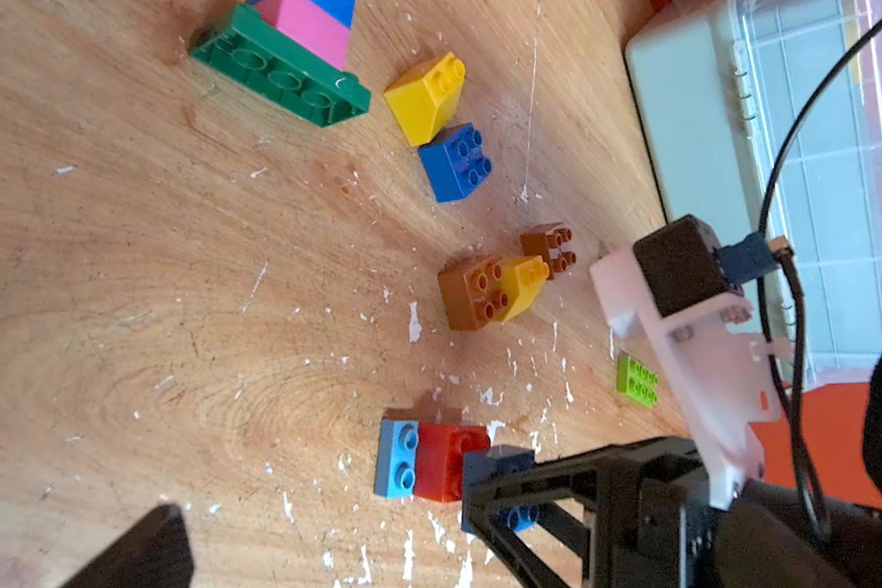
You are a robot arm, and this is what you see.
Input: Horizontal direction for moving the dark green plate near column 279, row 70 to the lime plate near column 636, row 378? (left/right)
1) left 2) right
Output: 2)
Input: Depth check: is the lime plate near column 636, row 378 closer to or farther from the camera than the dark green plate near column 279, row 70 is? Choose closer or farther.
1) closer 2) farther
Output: 2)
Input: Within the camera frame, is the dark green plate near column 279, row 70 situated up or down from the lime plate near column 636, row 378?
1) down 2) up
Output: 2)
